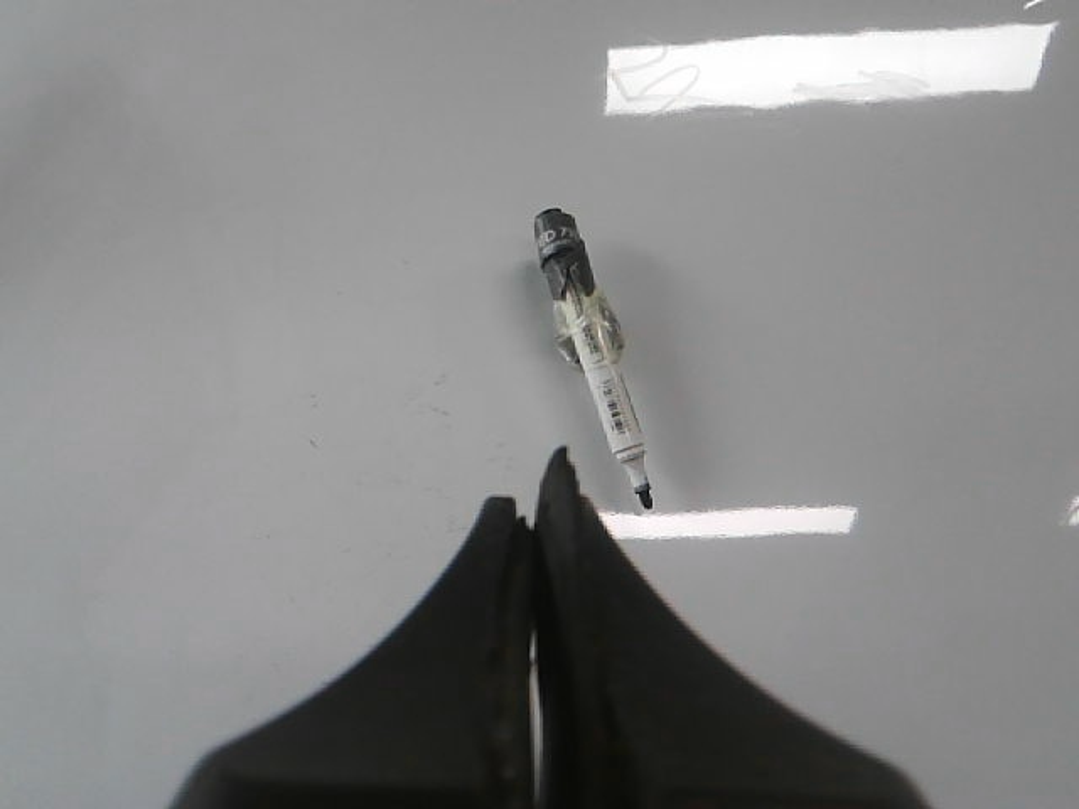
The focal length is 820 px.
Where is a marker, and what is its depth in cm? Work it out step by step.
Position in the image: (590, 337)
Edge pixels: (537, 215), (643, 461)
Apparent span = √((643 - 537)² + (461 - 215)²) = 268 px
Physical span ≈ 11.9 cm
Depth = focal length × physical span / apparent span = 820 × 11.9 / 268 = 36.4 cm
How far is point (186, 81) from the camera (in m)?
0.417
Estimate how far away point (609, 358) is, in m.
0.360
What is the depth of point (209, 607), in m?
0.359
